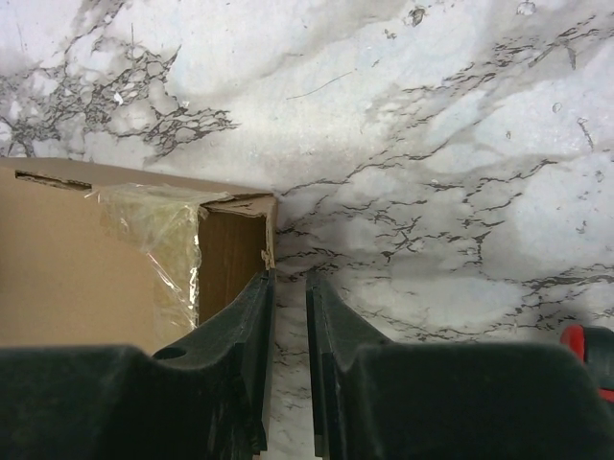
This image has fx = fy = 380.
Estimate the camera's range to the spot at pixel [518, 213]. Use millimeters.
Roughly 156 millimeters.
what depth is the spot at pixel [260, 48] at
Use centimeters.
The camera is 19.2 centimeters from the spot at pixel [260, 48].
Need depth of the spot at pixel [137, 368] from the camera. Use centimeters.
It's about 4.0 centimeters away.
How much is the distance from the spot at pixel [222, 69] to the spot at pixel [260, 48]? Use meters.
Roughly 0.026 meters.
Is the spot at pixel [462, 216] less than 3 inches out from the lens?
nope
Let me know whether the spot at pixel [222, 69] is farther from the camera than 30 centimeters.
nope
